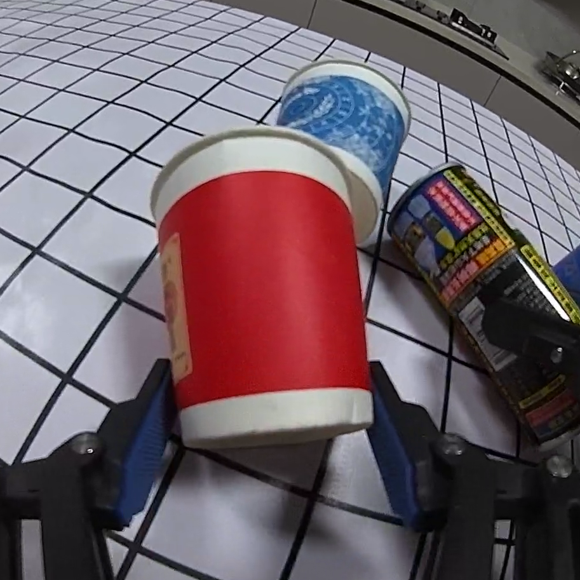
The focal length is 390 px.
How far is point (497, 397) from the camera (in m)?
0.149
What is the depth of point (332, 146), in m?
0.143
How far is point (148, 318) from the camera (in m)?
0.139
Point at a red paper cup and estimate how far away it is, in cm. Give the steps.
Location: (249, 208)
Edge pixels: (165, 298), (357, 274)
Size in the image = √((357 − 165)² + (298 − 274)²) = 193 px
Physical size ≈ 5.2 cm
Depth = focal length × physical size ÷ size in the image = 390 × 5.2 ÷ 193 = 10.5 cm
